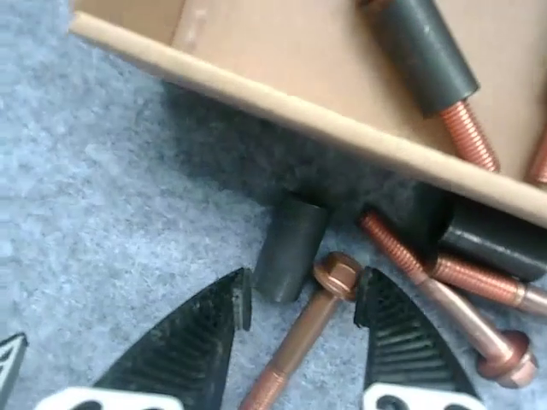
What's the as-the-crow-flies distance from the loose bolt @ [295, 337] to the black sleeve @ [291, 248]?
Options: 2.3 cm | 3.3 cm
3.3 cm
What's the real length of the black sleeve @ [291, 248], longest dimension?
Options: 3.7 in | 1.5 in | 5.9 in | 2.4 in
1.5 in
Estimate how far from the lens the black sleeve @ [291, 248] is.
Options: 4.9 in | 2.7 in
4.9 in
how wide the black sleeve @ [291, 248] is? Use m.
0.017 m
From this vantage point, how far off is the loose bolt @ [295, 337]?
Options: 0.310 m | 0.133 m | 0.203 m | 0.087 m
0.133 m
